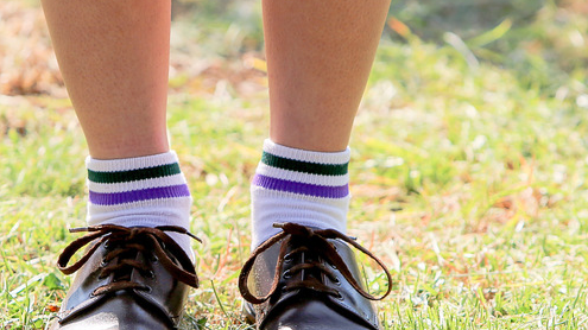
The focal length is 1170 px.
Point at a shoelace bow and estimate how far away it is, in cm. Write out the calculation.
Position in the image: (313, 265)
Edge pixels: (246, 262), (386, 267)
Apparent size = sqrt((386 - 246)^2 + (267 - 262)^2) = 140 px
Actual size ≈ 10.3 cm
Depth = focal length * actual size / apparent size = 1170 * 10.3 / 140 = 86.1 cm
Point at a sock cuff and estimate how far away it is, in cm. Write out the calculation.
Position in the image: (132, 163)
Edge pixels: (86, 166), (177, 159)
Apparent size = sqrt((177 - 86)^2 + (166 - 159)^2) = 91 px
Actual size ≈ 6.8 cm
Depth = focal length * actual size / apparent size = 1170 * 6.8 / 91 = 87.4 cm
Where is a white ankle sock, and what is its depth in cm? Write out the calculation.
Position in the image: (298, 190)
Edge pixels: (252, 204), (347, 175)
Apparent size = sqrt((347 - 252)^2 + (204 - 175)^2) = 99 px
Actual size ≈ 7.6 cm
Depth = focal length * actual size / apparent size = 1170 * 7.6 / 99 = 89.8 cm
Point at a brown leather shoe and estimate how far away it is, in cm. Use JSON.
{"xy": [119, 305], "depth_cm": 82.3}
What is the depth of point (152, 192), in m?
0.88
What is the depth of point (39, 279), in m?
0.94
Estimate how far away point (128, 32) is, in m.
0.83
